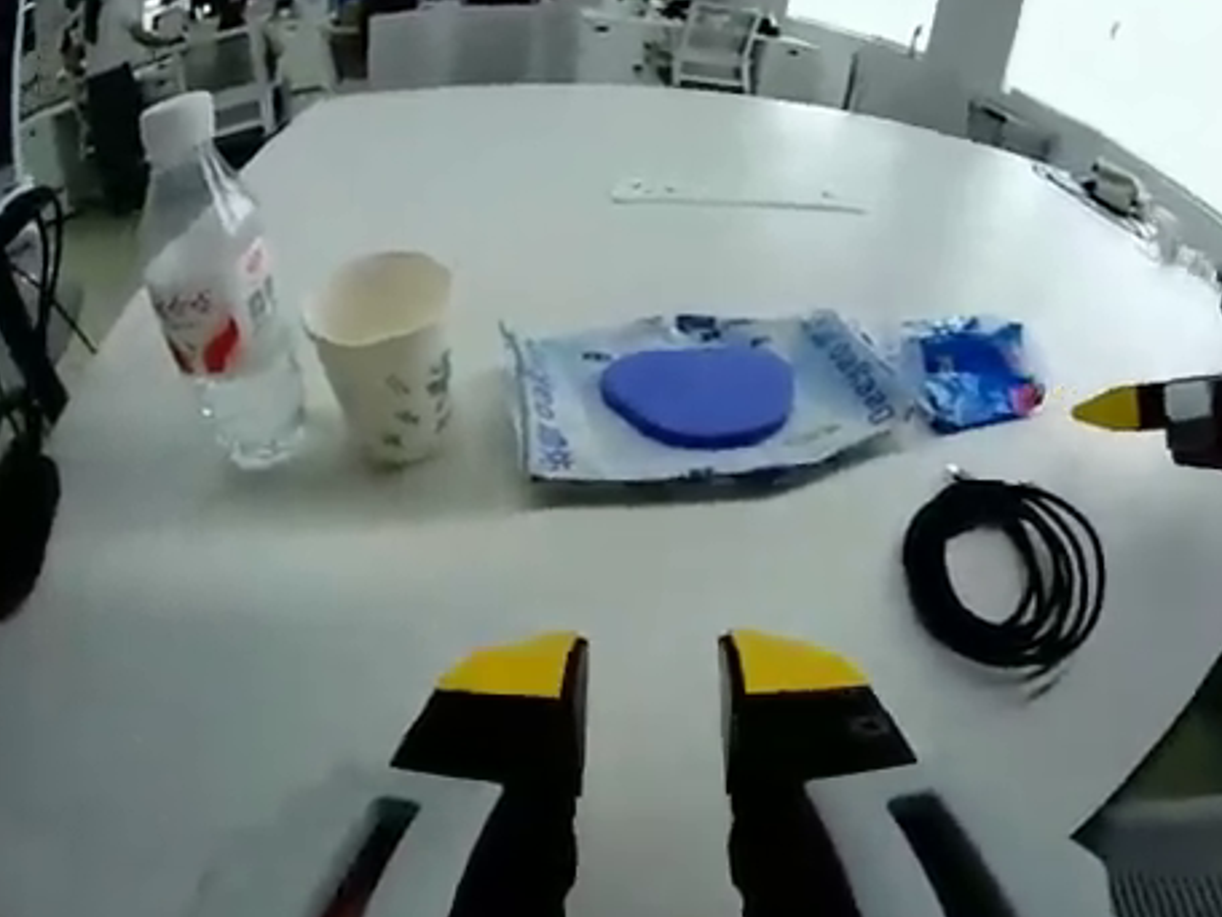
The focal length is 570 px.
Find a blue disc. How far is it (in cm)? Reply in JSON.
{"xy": [706, 395], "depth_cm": 29.5}
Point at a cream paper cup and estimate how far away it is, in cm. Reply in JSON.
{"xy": [389, 355], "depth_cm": 20.1}
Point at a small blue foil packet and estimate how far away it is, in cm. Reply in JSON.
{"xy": [974, 368], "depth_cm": 36.0}
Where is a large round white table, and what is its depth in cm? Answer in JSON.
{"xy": [665, 154], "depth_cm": 64.4}
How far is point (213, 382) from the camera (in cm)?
18.9
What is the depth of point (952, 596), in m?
0.215
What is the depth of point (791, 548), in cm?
24.3
